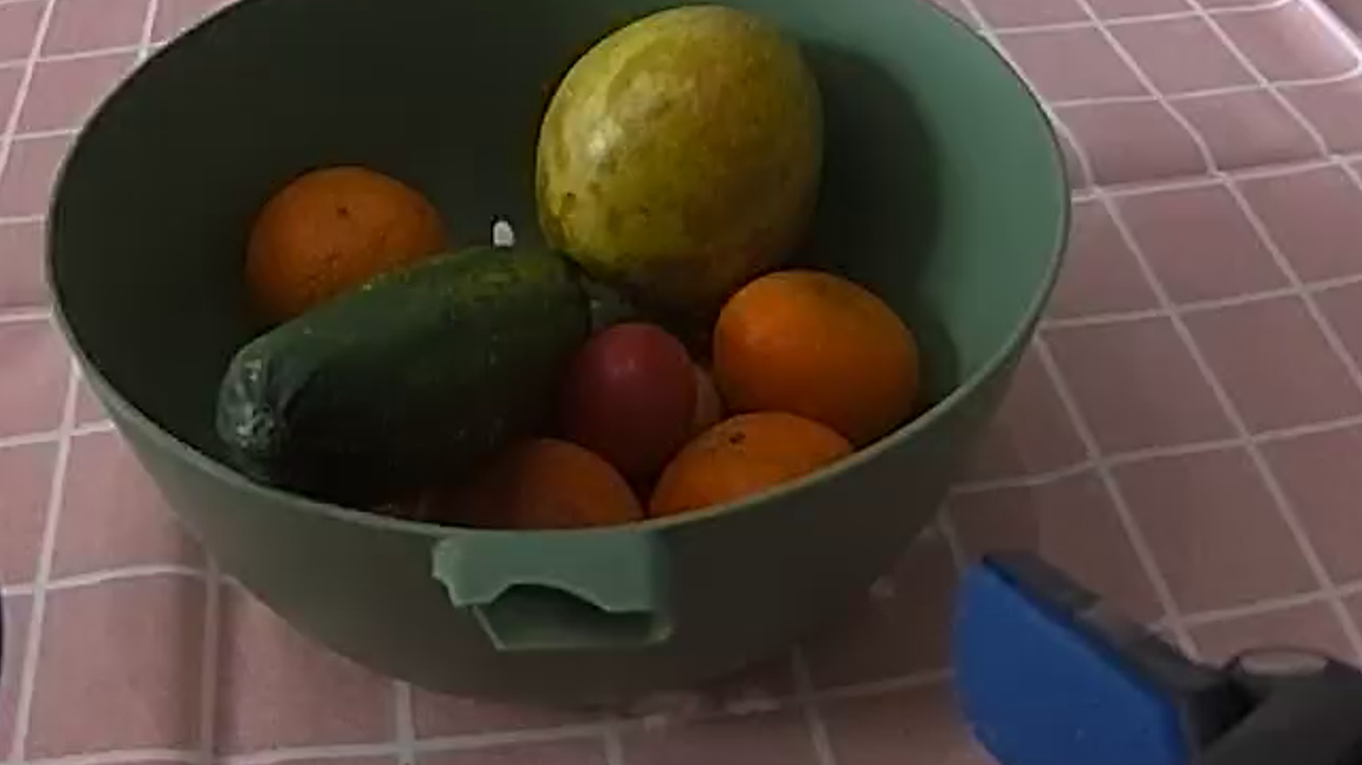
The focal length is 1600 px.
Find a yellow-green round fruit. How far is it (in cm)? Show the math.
Position in the image: (681, 128)
Endpoints: (541, 129), (818, 184)
Size in the image = √((818 - 541)² + (184 - 129)²) = 282 px
Actual size ≈ 6.0 cm
Depth = focal length × actual size / size in the image = 1600 × 6.0 / 282 = 34.0 cm
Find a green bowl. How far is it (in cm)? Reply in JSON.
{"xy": [997, 241], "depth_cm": 31.2}
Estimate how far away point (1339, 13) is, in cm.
47.3
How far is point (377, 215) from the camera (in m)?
0.348
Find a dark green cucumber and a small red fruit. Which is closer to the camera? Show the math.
Dark green cucumber: at (404, 375), depth ≈ 24.8 cm
Small red fruit: at (625, 398), depth ≈ 30.6 cm
Depths: 24.8 < 30.6
Closer to the camera: dark green cucumber
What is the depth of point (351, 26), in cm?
37.4
